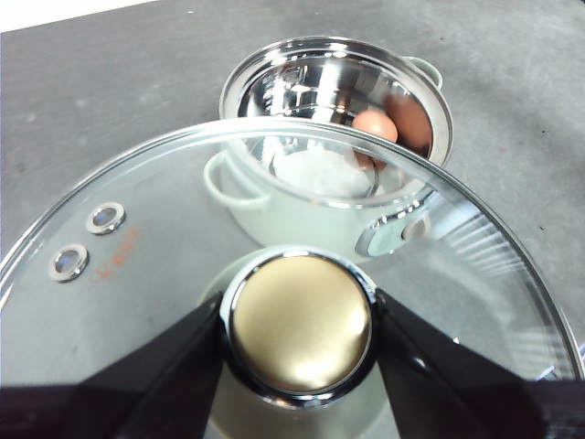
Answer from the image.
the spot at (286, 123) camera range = 20.5 cm
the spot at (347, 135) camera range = 20.1 cm
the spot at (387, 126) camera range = 49.2 cm
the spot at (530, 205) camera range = 55.0 cm
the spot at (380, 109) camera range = 50.2 cm
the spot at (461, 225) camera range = 20.5 cm
